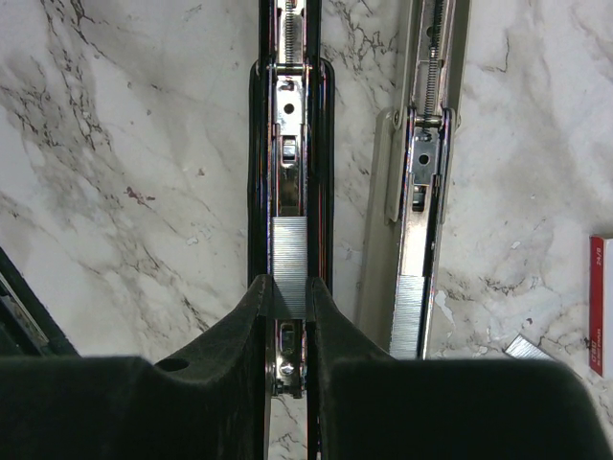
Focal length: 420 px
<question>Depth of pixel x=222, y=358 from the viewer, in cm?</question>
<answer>7.7</answer>
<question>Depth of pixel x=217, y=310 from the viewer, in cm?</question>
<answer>20.9</answer>
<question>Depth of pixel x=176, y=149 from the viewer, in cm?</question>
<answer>19.5</answer>
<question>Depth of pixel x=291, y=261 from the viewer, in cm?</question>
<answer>15.5</answer>
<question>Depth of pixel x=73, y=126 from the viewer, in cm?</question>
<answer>19.5</answer>
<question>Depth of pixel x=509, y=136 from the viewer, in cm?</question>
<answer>18.7</answer>
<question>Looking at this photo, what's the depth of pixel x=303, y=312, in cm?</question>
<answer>15.5</answer>
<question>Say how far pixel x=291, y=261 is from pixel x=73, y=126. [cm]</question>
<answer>12.7</answer>
